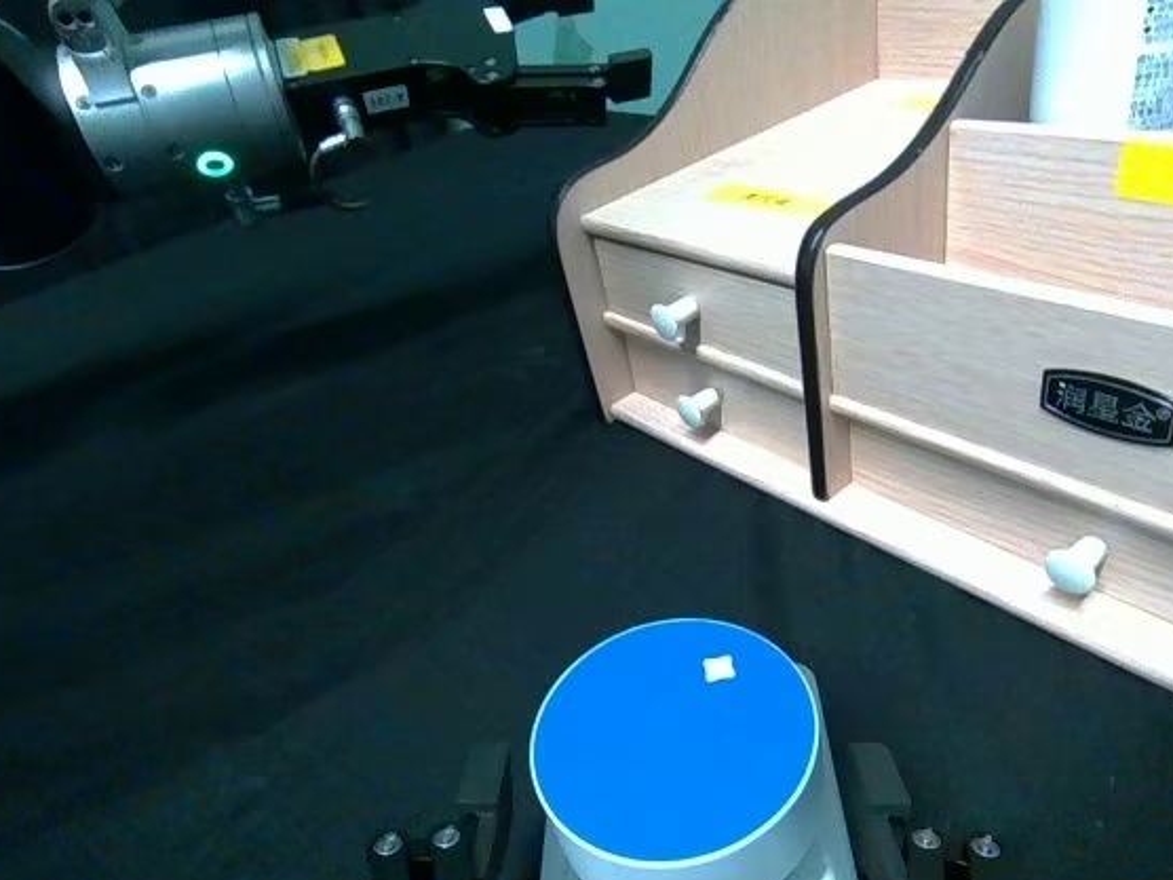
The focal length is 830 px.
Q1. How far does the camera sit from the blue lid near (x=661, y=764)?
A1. 14.8 cm

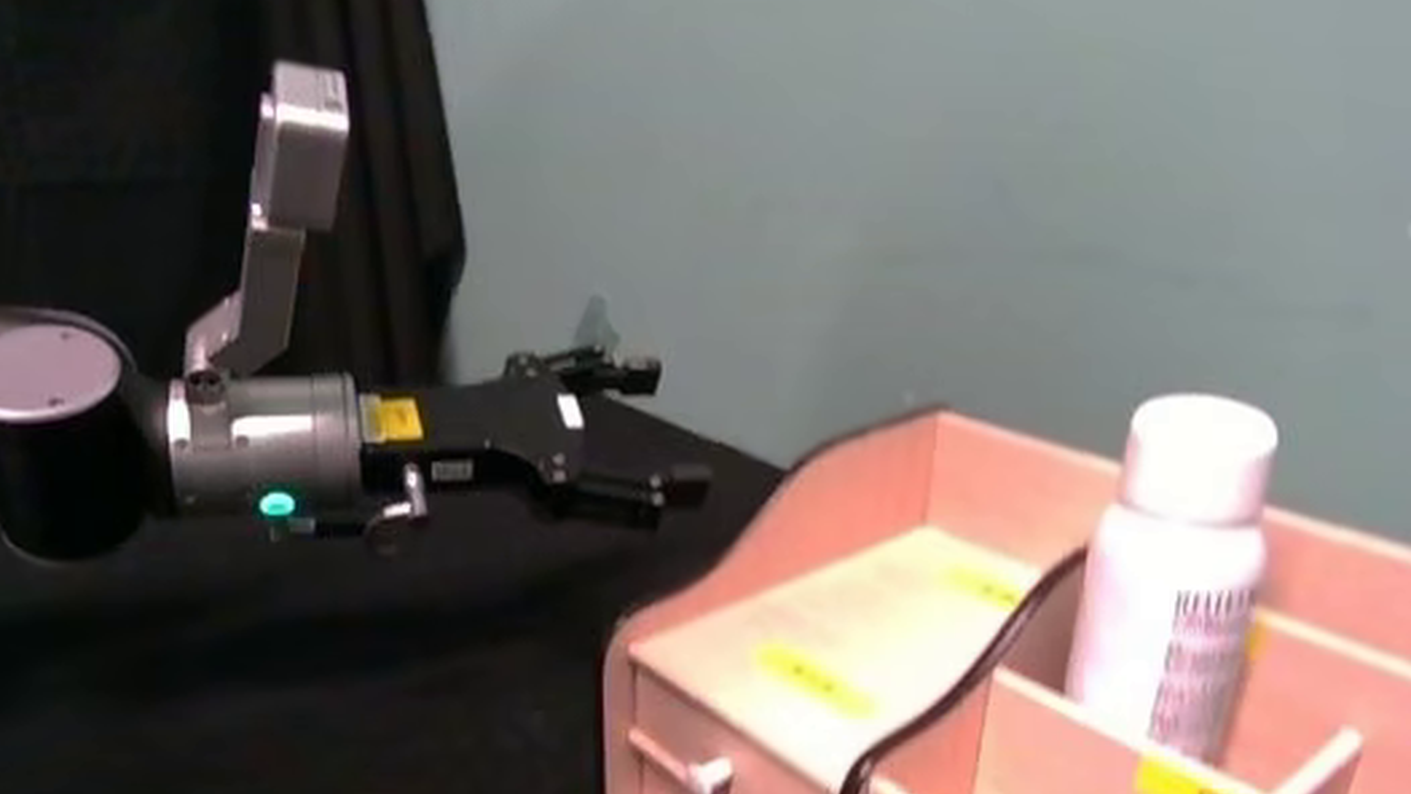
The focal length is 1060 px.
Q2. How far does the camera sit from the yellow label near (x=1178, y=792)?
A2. 28.6 cm

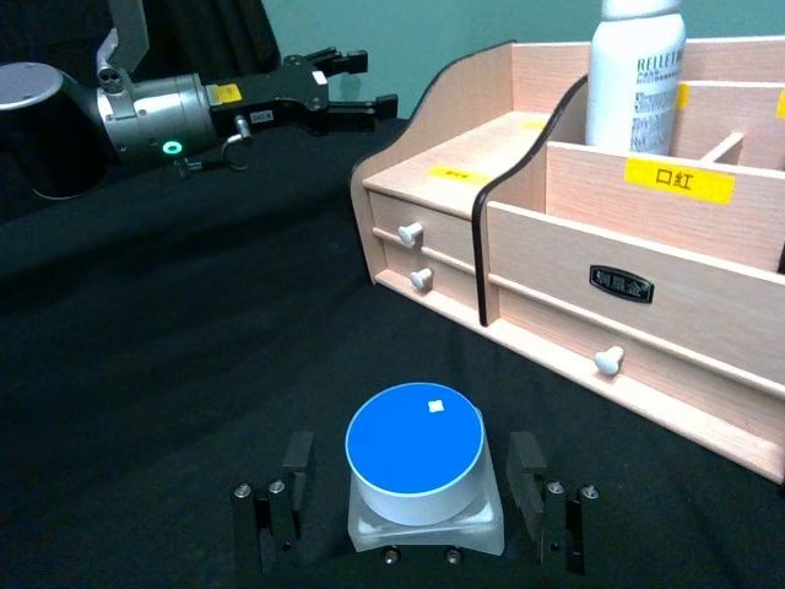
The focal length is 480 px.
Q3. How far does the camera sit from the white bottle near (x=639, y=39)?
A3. 22.9 cm

